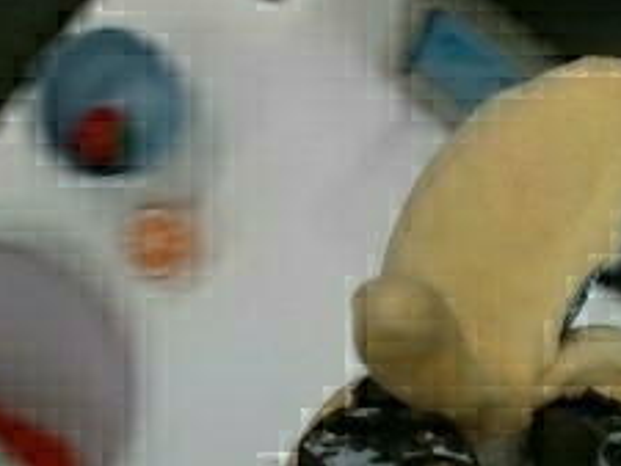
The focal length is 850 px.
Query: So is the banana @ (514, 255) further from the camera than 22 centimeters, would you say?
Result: no
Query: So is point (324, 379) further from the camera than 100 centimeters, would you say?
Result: no
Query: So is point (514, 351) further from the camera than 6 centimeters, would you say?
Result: yes
